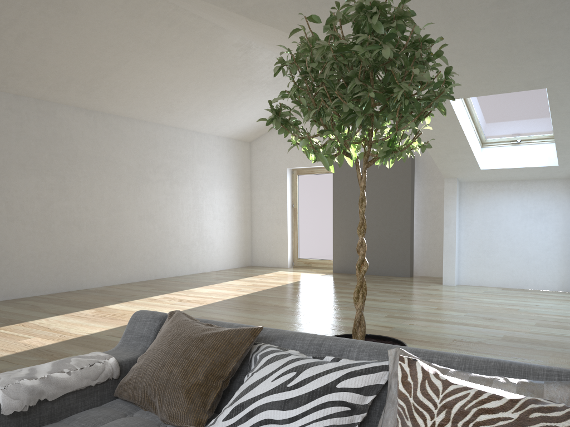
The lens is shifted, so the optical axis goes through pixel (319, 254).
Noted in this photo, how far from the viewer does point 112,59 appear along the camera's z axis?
21.7ft

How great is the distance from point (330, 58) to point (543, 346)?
344cm

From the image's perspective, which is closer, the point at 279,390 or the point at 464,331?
the point at 279,390

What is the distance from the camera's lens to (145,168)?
28.1 feet

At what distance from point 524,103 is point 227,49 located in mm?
4221

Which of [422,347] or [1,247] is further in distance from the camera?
[1,247]

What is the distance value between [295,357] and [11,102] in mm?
6866

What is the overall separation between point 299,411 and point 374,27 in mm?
1279

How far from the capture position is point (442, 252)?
9006 millimetres

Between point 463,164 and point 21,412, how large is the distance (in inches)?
266

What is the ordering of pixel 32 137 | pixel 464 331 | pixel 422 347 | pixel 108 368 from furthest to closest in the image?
pixel 32 137
pixel 464 331
pixel 422 347
pixel 108 368

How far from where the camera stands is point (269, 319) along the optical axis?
537 centimetres

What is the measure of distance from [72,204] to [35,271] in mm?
1120

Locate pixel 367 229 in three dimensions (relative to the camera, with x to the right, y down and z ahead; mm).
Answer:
(910, -467, 9389)

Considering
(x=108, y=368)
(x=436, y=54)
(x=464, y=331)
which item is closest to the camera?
(x=108, y=368)

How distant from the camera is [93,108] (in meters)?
7.62

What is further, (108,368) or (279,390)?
(108,368)

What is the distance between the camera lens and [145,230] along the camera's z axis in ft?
28.3

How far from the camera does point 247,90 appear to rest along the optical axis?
8.68 m

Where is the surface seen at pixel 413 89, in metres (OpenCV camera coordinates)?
(0.33, -0.58, 1.74)

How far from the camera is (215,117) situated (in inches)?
365

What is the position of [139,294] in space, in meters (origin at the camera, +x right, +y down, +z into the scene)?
(-2.59, 0.58, 7.13)

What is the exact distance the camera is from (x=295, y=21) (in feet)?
16.5
